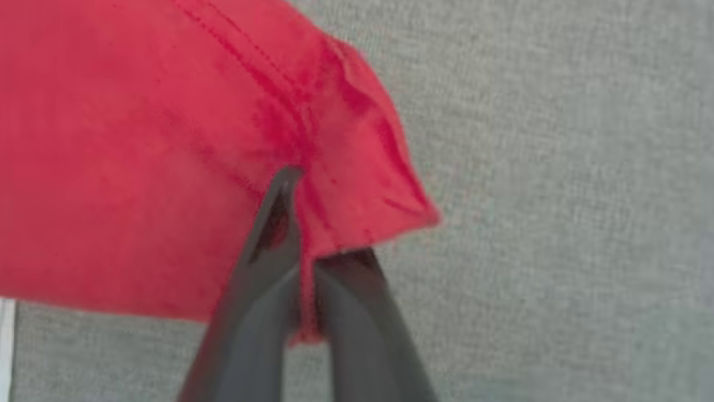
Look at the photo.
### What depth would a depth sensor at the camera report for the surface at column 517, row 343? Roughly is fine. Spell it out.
seven inches

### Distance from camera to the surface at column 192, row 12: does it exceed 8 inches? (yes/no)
no

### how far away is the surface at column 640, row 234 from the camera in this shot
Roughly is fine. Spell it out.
seven inches

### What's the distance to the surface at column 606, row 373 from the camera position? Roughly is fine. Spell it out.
seven inches

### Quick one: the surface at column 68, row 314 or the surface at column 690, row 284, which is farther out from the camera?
the surface at column 690, row 284

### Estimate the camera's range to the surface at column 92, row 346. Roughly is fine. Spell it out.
six inches

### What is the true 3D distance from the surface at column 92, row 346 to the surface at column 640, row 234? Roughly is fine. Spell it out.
six inches

